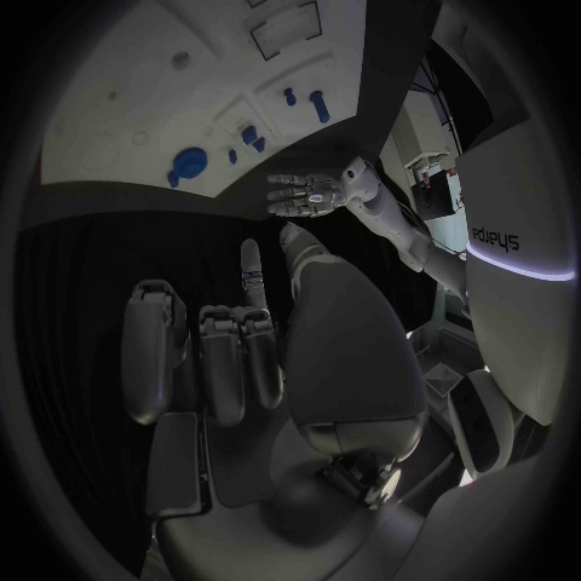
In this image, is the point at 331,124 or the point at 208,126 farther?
the point at 331,124

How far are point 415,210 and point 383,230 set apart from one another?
4.447 feet

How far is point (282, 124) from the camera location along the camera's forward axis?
0.763ft

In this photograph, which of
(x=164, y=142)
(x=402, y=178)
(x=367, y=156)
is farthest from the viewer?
(x=402, y=178)

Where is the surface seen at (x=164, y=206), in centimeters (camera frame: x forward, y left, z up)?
(30.2, 28.9, 15.7)

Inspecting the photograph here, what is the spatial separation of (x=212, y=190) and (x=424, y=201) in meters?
1.944

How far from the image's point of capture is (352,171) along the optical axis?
0.344 m

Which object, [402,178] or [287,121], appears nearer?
[287,121]

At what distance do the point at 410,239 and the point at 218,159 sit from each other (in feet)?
1.992

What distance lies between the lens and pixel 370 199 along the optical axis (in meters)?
0.400

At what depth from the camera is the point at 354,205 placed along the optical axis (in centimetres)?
43.0

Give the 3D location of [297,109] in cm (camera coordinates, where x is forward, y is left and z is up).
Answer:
(20.6, -1.8, 23.8)

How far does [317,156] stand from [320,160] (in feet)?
0.094

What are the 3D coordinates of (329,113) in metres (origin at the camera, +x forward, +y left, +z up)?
(0.232, -0.082, 0.266)

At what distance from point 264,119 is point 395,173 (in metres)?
1.550

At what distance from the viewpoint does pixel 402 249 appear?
1.614 feet

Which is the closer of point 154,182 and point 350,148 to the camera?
point 154,182

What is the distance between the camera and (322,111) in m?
0.182

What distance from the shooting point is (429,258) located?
0.438 metres

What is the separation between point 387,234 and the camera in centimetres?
45.2

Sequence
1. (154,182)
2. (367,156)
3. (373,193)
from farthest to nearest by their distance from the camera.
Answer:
(367,156), (373,193), (154,182)

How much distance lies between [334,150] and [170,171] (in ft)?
1.336

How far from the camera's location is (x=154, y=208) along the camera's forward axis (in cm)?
28.5
